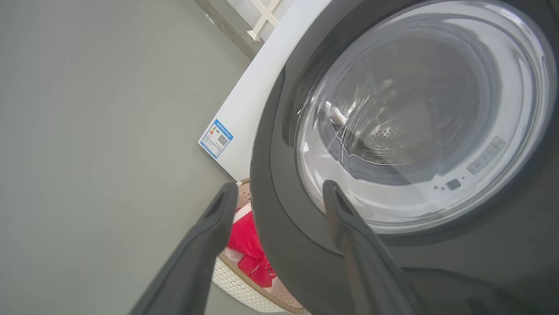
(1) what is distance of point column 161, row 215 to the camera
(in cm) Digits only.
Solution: 43.7
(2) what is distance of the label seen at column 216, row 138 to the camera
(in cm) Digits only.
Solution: 57.7
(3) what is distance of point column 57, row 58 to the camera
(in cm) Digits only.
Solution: 43.2
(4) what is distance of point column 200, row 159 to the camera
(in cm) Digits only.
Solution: 56.8
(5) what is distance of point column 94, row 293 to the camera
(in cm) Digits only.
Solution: 31.2
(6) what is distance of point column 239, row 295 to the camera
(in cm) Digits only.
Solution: 45.7
